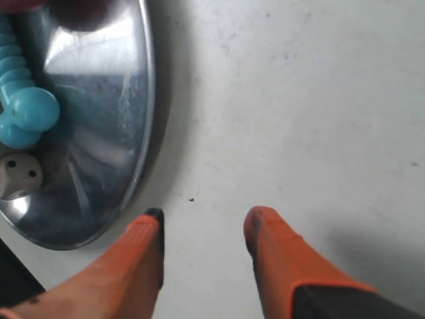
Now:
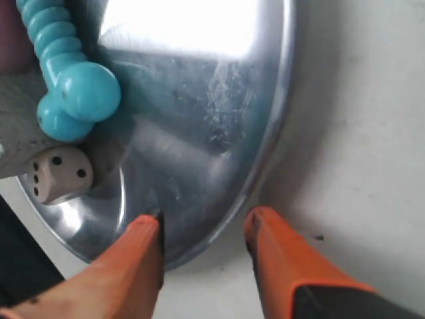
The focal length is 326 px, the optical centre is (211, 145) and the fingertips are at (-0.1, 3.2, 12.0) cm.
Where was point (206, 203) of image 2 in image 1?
[121, 188]
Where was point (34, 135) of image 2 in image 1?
out of view
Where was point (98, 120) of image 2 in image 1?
[42, 130]
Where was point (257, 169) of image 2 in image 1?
[146, 156]
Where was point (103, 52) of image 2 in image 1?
[47, 78]
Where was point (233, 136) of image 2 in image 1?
[135, 138]
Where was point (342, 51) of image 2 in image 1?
[191, 74]
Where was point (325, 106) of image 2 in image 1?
[186, 110]
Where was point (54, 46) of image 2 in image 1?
[7, 76]
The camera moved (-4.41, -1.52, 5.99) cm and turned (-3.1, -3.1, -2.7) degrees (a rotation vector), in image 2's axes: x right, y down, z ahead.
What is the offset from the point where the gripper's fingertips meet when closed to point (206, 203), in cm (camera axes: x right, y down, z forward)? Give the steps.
In image 1: (121, 188)
Lens distortion: small
With the camera's turn undone = (121, 188) rotated by (3.1, 3.1, 2.7) degrees = (139, 166)
Shift in x = 139 − 206 = -67 px
Pixels from centre = 139 − 211 = -72 px
Depth = (focal length × move right − pixels from centre × move ahead) ÷ shift = (326 × (-4.41) − (-72) × 5.99) ÷ (-67) = (-1437.66 − (-431.28)) ÷ (-67) = -1006.38 ÷ (-67) = 15.0 cm
Right of the camera = (x − centre x) × depth ÷ focal length = (206 − 211) × 15.0 ÷ 326 = -0.2 cm
Down from the camera = (y − centre y) × depth ÷ focal length = (203 − 145) × 15.0 ÷ 326 = 2.7 cm
From the fingertips = (right, down, depth) − fingertips = (-0.2, 2.7, 15.0) − (-0.1, 3.2, 12.0) = (-0.1, -0.5, 3.0) cm
Between the fingers? no
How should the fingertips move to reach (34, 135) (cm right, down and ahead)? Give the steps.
In image 1: out of view, so can't triangulate
Estimated depth ≈ 18.7 cm
Right of the camera ≈ -10.0 cm
Down from the camera ≈ -0.6 cm
From the fingertips = (right, down, depth) − fingertips = (-10.0, -0.6, 18.7) − (-0.1, 3.2, 12.0) = (-9.9, -3.8, 6.7) cm
Between the fingers? no
